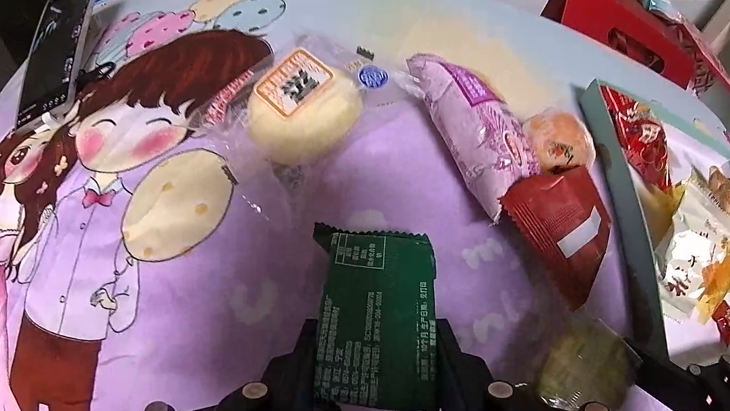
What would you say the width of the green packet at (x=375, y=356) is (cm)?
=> 3.9 cm
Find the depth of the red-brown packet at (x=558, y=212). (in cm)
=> 12.6 cm
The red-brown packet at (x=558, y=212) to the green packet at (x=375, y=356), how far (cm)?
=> 9.6 cm
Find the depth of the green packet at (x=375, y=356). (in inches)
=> 4.0 in
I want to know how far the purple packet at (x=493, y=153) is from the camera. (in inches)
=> 5.7 in
